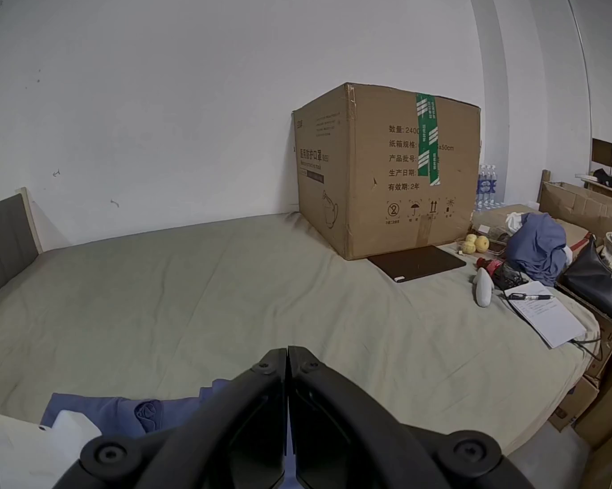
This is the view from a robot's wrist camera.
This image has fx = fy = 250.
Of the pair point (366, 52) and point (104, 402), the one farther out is point (366, 52).
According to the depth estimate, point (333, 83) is 110cm from the camera.
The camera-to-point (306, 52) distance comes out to 100cm.
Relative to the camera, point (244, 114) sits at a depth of 105cm.
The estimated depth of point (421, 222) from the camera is 77cm.
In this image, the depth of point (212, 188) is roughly 113cm.
